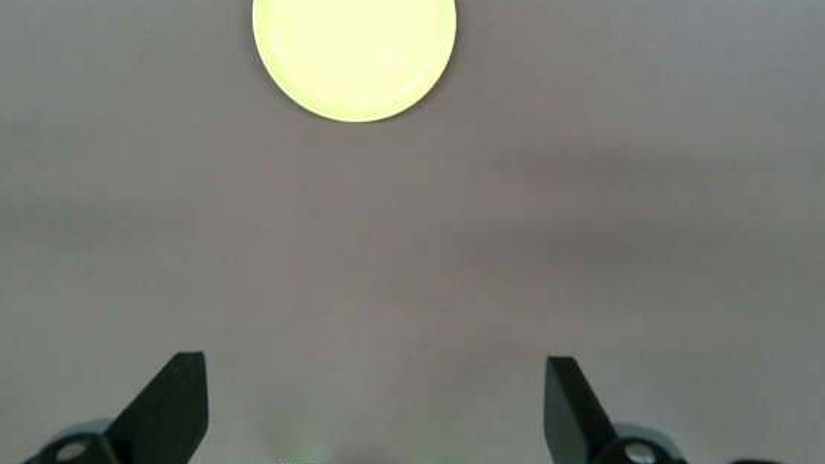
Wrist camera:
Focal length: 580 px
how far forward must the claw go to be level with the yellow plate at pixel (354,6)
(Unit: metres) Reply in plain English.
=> 0.392 m along the approach axis.
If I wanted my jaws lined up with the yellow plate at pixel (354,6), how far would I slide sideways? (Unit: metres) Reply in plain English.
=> Close to 0.046 m to the left.
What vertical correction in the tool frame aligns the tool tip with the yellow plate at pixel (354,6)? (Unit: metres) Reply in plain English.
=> It's 0.159 m up.
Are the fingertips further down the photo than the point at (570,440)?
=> No.
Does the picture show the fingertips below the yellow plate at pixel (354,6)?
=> Yes.
